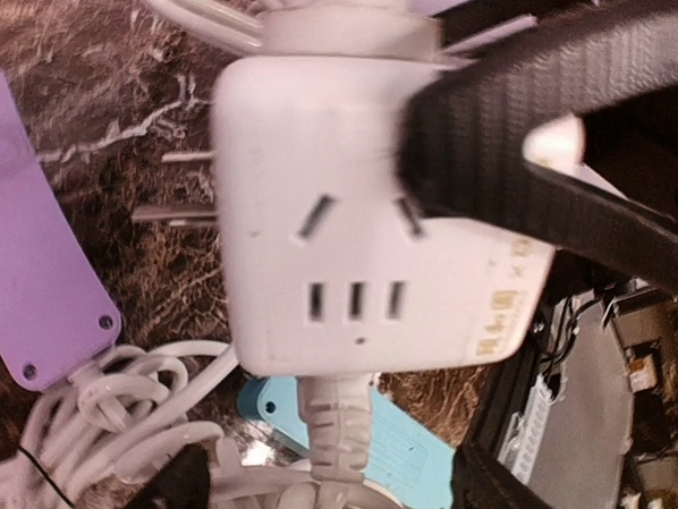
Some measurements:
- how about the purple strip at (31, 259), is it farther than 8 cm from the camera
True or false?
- True
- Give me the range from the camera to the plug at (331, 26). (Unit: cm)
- I'd say 5 cm.
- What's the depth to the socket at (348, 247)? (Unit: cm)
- Close to 6 cm.
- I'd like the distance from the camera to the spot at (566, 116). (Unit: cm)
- About 4 cm from the camera.
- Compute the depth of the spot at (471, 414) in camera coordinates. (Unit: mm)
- Somewhere near 301 mm.
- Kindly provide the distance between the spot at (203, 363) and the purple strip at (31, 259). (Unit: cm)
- Roughly 10 cm.
